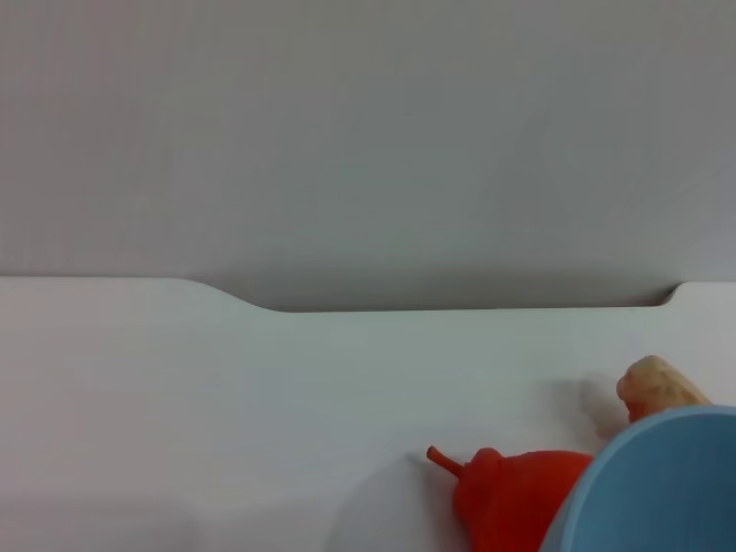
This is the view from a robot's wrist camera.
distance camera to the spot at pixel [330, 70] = 29.2 cm
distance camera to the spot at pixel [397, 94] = 31.2 cm
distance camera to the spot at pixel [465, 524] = 32.3 cm
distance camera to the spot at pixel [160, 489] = 28.4 cm
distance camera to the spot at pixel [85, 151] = 28.9 cm
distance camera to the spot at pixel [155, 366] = 32.3 cm
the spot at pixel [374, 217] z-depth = 37.4 cm
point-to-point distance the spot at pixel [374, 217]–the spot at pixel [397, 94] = 7.9 cm
